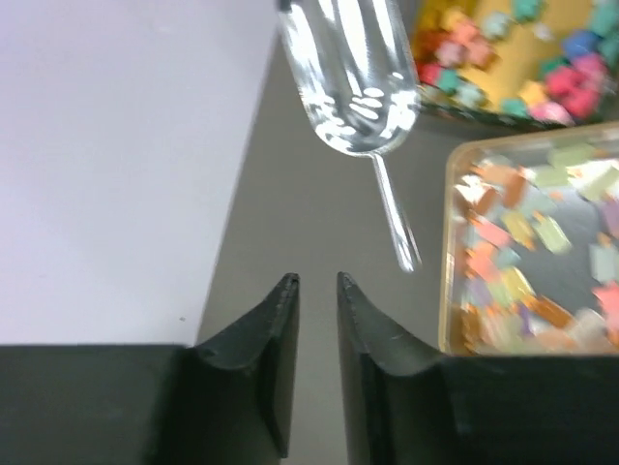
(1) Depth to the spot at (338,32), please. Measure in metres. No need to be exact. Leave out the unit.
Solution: 0.19
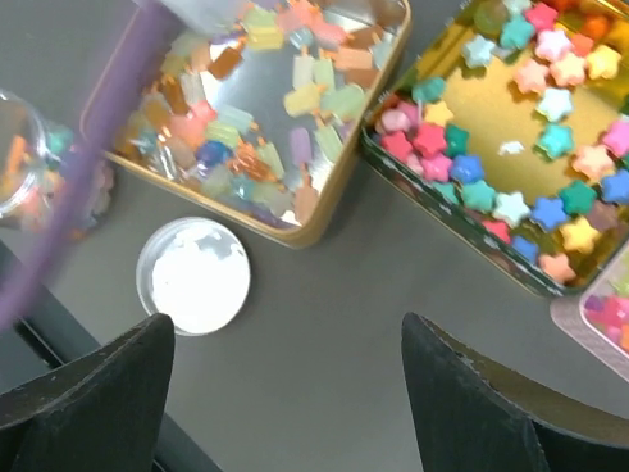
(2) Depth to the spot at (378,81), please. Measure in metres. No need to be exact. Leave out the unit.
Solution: 0.33
